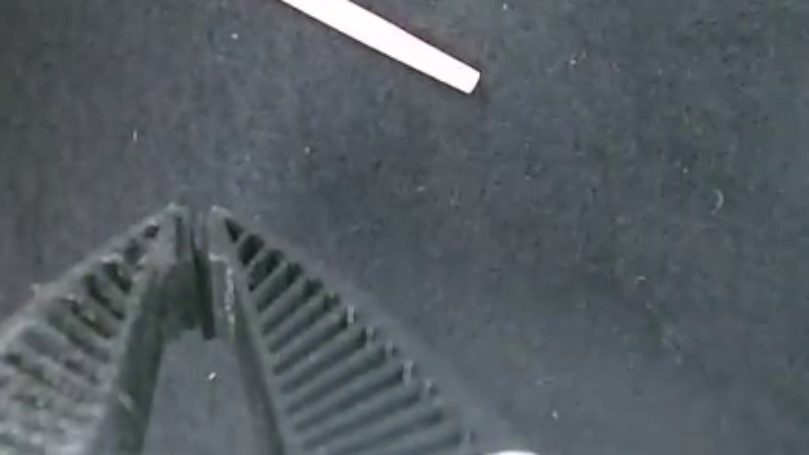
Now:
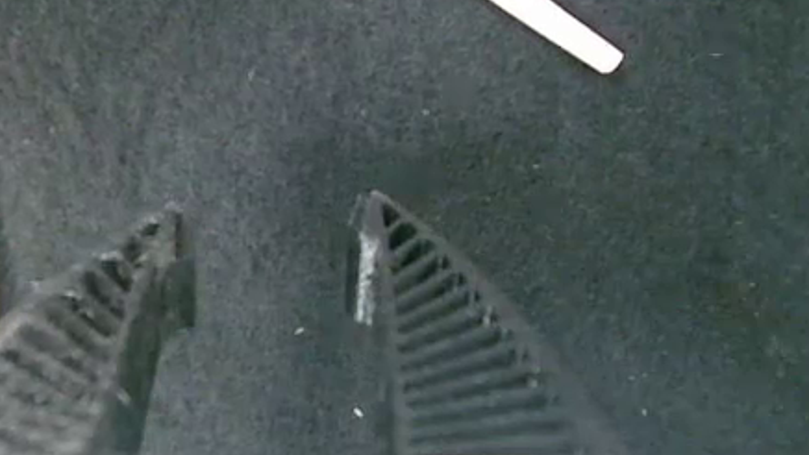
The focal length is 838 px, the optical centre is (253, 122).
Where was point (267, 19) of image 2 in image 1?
[145, 80]
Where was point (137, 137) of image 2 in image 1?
[34, 209]
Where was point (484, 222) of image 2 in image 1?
[374, 249]
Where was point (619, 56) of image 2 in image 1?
[476, 75]
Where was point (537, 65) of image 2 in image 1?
[405, 93]
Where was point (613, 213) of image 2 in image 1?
[496, 225]
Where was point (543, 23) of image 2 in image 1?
[405, 52]
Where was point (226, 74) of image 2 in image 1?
[112, 138]
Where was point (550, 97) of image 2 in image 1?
[421, 121]
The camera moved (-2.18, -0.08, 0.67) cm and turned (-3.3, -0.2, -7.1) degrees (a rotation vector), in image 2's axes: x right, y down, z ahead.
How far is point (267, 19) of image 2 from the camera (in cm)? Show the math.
Match in image 1: (145, 80)
Lens distortion: small
Without the rotation = (145, 80) rotated by (3.3, 0.2, 7.1) degrees = (156, 19)
Parallax in x = 156 − 267 = -111 px
Pixels from centre = 156 − 253 = -97 px
Depth = (focal length × move right − pixels from centre × move ahead) / parallax = (838 × (-2.18) − (-97) × 0.67) / (-111) = (-1826.84 − (-64.99)) / (-111) = -1761.85 / (-111) = 15.9 cm
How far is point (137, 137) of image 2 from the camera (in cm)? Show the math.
Match in image 1: (34, 209)
Lens distortion: small
Without the rotation = (34, 209) rotated by (3.3, 0.2, 7.1) degrees = (32, 133)
Parallax in x = 32 − 137 = -105 px
Pixels from centre = 32 − 253 = -221 px
Depth = (focal length × move right − pixels from centre × move ahead) / parallax = (838 × (-2.18) − (-221) × 0.67) / (-105) = (-1826.84 − (-148.07)) / (-105) = -1678.77 / (-105) = 16.0 cm
